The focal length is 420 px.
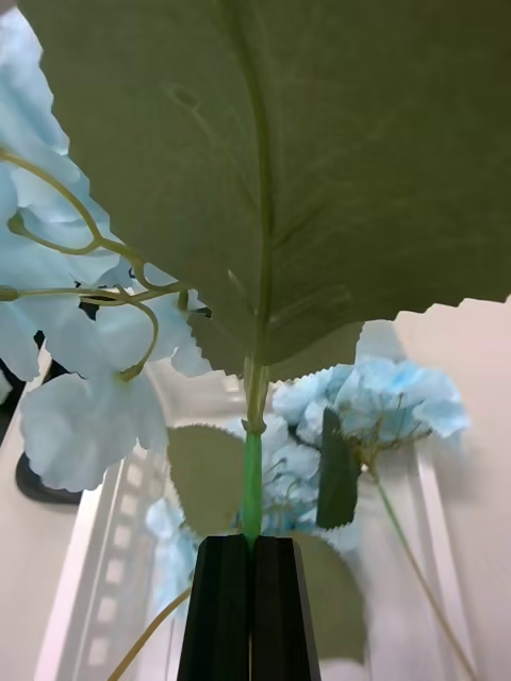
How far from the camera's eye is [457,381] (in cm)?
43.9

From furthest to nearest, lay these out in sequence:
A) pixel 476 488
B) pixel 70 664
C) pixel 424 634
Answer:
1. pixel 476 488
2. pixel 424 634
3. pixel 70 664

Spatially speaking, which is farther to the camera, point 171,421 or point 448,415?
point 171,421

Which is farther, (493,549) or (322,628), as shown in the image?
(493,549)

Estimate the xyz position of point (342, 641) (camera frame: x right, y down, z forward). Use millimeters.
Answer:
(65, 221, 303)

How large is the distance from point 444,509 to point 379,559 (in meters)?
0.074

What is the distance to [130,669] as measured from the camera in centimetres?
33.4

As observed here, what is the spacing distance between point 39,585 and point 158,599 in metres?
0.124

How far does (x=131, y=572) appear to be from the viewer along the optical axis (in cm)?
35.6

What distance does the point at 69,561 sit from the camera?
30.6 centimetres

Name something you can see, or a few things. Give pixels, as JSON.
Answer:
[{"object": "pale-blue fluffy artificial flower", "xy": [75, 319]}]

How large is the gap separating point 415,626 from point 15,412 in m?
0.481

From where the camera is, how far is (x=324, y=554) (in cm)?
31.9

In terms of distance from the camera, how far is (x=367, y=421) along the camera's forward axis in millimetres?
364

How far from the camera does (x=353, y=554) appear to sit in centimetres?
36.1

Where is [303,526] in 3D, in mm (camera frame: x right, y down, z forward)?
(43, 156, 349)

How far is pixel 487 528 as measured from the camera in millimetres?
356

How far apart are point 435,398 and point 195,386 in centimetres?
24.4
